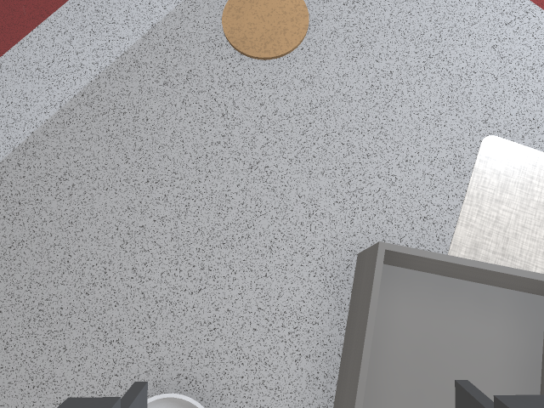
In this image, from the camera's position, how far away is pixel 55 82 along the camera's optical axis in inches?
15.84

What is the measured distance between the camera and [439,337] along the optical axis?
33.8 cm

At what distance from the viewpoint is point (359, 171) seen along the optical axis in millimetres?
376

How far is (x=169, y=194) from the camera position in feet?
1.229

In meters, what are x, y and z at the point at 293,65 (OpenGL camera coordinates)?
(0.021, 0.136, -0.401)

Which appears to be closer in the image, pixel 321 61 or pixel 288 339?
pixel 288 339

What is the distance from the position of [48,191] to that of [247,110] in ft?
0.653

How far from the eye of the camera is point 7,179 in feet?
1.249

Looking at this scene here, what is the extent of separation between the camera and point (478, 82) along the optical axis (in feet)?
1.291

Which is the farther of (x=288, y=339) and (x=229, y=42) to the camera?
(x=229, y=42)

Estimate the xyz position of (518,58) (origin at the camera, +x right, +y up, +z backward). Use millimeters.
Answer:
(239, 142, -398)

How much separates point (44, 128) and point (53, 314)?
17.4cm

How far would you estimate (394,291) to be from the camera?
1.140ft

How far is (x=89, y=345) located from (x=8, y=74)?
0.276 metres

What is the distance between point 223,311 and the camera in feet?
1.149

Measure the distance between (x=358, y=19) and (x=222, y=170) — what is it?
0.206 meters
